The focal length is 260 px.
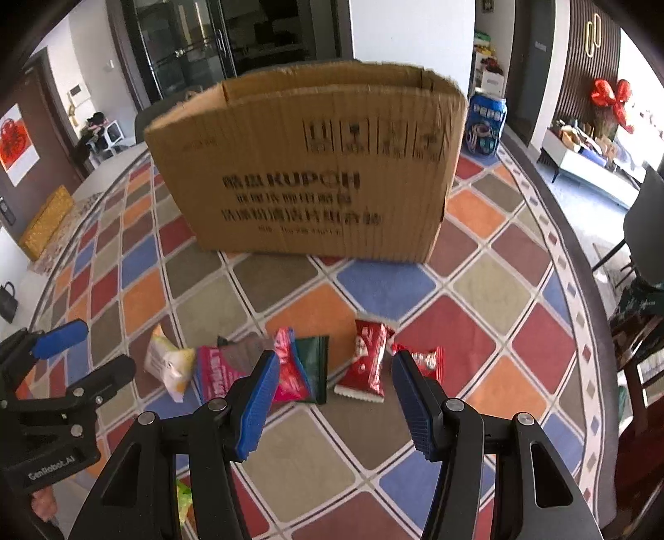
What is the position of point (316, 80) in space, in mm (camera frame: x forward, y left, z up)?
(201, 19, 211)

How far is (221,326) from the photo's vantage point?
8.12 inches

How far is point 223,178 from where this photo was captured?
16.3 centimetres

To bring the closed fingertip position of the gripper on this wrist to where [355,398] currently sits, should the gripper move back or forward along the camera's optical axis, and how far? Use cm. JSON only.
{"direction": "forward", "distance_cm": 3.9}

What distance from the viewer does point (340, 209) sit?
0.583 ft

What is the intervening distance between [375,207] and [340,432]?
0.16 meters

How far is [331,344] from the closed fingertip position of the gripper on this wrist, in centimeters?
6.2

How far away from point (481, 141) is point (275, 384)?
1.364ft

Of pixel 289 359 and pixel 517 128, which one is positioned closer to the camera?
pixel 289 359

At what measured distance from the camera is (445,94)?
132mm

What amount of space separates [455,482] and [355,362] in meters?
0.12

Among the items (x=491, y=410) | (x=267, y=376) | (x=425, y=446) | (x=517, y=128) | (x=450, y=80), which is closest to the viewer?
(x=425, y=446)

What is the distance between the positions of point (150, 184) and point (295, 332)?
453mm

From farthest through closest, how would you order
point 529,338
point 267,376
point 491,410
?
point 529,338 > point 491,410 > point 267,376

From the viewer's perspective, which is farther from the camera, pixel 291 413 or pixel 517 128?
pixel 517 128

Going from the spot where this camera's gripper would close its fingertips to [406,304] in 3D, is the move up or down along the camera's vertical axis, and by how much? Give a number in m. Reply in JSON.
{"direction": "up", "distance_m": 0.022}

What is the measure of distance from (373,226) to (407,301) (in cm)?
6.7

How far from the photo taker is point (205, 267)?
0.24 m

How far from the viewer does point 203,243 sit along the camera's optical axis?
0.24 metres

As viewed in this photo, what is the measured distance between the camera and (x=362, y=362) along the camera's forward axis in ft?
0.53

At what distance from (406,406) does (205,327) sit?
0.607 ft

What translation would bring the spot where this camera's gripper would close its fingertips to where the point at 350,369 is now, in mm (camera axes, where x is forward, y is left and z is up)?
(34, -8, -19)

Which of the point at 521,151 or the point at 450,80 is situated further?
the point at 521,151

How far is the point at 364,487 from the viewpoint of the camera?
132 mm

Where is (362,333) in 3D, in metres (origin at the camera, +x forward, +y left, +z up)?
(0.175, -0.019, -0.033)

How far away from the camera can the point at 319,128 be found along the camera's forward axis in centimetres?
12.5

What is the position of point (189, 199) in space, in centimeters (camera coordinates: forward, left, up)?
(18.4, 12.5, 7.4)
